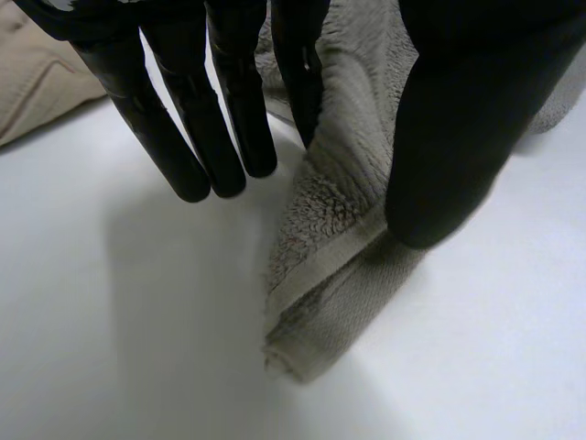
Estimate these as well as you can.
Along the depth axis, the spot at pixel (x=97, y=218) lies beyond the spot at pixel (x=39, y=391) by 4.0 cm.
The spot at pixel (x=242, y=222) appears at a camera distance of 15.9 cm.
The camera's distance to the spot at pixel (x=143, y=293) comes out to 14.4 cm.
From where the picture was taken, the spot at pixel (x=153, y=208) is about 16.6 cm away.
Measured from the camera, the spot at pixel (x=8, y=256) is 15.5 cm away.
